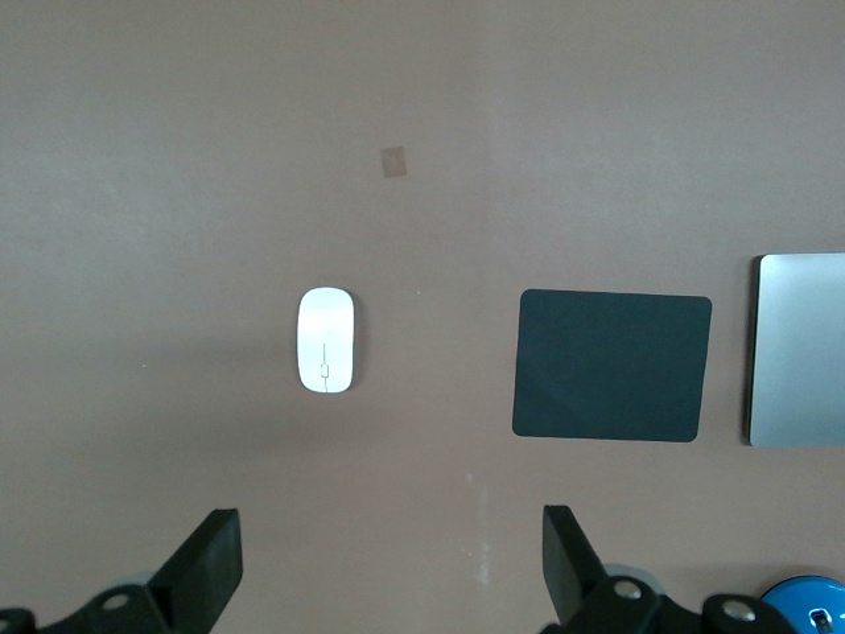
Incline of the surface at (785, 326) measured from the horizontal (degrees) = 1
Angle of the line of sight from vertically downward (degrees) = 7
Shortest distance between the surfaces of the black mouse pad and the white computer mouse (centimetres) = 17.5
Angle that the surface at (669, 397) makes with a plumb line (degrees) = 90
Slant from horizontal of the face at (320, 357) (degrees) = 3
